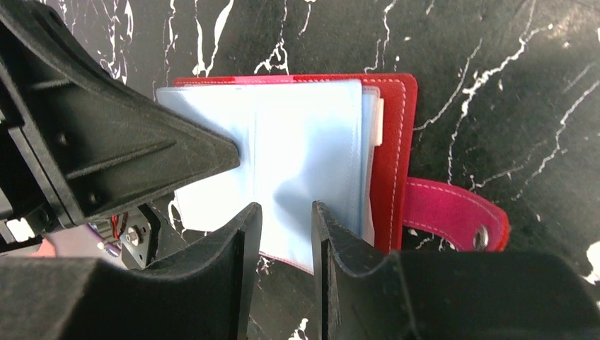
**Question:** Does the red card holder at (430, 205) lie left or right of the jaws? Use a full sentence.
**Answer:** For alignment with the red card holder, the direction of travel is right.

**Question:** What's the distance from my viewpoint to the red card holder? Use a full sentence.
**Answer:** The depth of the red card holder is 12.2 cm.

